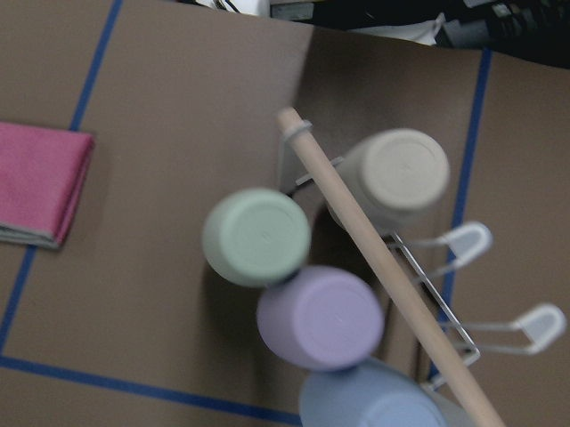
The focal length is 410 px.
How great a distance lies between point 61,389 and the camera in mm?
369

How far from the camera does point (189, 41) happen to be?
428mm

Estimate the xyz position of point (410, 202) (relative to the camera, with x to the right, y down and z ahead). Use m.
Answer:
(0.080, -0.006, 0.264)

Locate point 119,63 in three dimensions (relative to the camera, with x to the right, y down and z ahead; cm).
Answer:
(-17.1, -15.4, 42.4)

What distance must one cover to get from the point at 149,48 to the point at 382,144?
0.950 feet

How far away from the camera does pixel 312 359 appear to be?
228 millimetres

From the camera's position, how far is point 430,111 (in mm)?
417

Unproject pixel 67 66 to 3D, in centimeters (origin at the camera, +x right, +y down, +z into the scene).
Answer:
(-22.5, -15.1, 42.3)

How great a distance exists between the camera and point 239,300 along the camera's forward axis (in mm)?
384

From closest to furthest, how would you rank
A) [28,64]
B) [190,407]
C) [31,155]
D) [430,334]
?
1. [430,334]
2. [190,407]
3. [31,155]
4. [28,64]

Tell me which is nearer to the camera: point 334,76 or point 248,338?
point 248,338

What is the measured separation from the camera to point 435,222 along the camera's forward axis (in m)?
0.398

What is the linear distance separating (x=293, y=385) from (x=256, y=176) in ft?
0.651

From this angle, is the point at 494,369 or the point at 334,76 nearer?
the point at 494,369

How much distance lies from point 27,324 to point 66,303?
4.0 centimetres

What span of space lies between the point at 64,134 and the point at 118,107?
0.058m

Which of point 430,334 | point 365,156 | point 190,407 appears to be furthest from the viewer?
point 190,407

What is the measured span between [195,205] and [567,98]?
15.51 inches

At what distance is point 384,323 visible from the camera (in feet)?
1.252

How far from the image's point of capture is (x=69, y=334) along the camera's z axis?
1.239 ft

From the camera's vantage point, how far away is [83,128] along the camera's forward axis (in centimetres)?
41.1

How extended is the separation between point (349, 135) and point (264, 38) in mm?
137
